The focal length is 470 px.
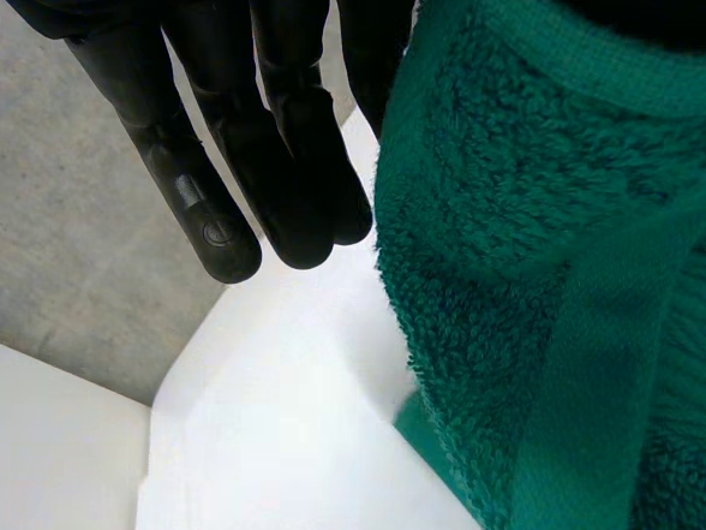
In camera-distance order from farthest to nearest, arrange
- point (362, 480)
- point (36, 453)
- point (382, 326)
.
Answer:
point (36, 453), point (382, 326), point (362, 480)

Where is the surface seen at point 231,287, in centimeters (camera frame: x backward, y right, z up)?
(-57.8, -14.9, -2.8)

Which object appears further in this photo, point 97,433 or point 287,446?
point 97,433

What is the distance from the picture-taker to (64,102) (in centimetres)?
48.7

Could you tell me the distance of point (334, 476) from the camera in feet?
0.755

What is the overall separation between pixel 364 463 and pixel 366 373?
2.01 inches

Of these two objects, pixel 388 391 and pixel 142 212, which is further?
pixel 142 212

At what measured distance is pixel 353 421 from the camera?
0.243 metres

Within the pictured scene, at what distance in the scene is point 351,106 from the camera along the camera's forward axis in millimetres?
592

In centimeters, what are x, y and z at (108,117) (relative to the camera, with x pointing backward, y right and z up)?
(-50.4, -26.0, 15.7)

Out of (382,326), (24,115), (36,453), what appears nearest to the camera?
(382,326)

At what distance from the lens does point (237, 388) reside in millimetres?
384

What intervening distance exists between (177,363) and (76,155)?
262 millimetres

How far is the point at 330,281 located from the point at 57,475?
28.7 cm

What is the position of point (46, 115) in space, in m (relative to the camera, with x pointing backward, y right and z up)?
(-0.485, -0.314, 0.153)

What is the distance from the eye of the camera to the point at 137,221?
0.540 metres

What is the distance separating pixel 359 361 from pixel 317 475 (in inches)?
2.53

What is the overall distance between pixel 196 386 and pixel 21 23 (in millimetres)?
392

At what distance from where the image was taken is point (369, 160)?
0.442 m

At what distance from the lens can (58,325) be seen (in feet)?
1.766

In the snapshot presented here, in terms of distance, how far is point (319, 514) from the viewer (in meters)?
0.222

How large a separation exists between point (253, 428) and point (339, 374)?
8.9cm

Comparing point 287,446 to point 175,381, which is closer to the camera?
point 287,446
